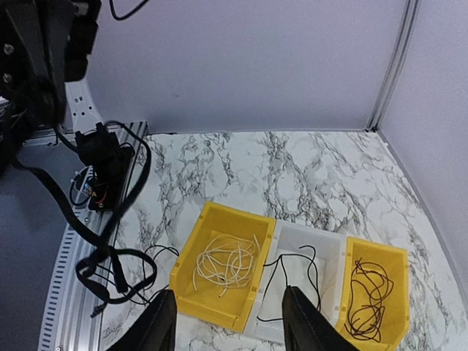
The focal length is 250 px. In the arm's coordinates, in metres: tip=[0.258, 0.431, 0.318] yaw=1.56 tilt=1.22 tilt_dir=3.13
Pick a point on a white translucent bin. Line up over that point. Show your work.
White translucent bin: at (291, 235)
Going straight down, the gripper lands at: (226, 350)
Gap right in the picture ≈ 0.105 m
Gap up in the picture ≈ 0.171 m
Picture right, in the arm's axes = (cos(yaw), sin(yaw)) = (cos(1.56), sin(1.56)) = (0.011, 1.000)
Picture up, in the arm's axes = (-sin(yaw), cos(yaw)) = (-1.000, 0.011)
Move = gap right * picture right + gap up * picture up = 0.105 * (0.011, 1.000) + 0.171 * (-1.000, 0.011) = (-0.170, 0.107) m
New position = tip + move = (0.258, 0.431) + (-0.170, 0.107) = (0.088, 0.538) m
Distance to move = sqrt((-0.170)^2 + 0.107^2) = 0.201 m
Lined up to begin with (within 0.02 m)? 0.201 >= 0.02, so no
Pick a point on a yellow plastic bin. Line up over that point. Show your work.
Yellow plastic bin: at (213, 216)
Going straight down, the gripper lands at: (226, 350)
Gap right in the picture ≈ -0.020 m
Gap up in the picture ≈ 0.215 m
Picture right, in the arm's axes = (cos(yaw), sin(yaw)) = (cos(1.56), sin(1.56)) = (0.011, 1.000)
Picture up, in the arm's axes = (-sin(yaw), cos(yaw)) = (-1.000, 0.011)
Move = gap right * picture right + gap up * picture up = -0.020 * (0.011, 1.000) + 0.215 * (-1.000, 0.011) = (-0.215, -0.018) m
New position = tip + move = (0.258, 0.431) + (-0.215, -0.018) = (0.043, 0.413) m
Distance to move = sqrt((-0.215)^2 + (-0.018)^2) = 0.216 m
Lined up to begin with (within 0.02 m)? 0.216 >= 0.02, so no
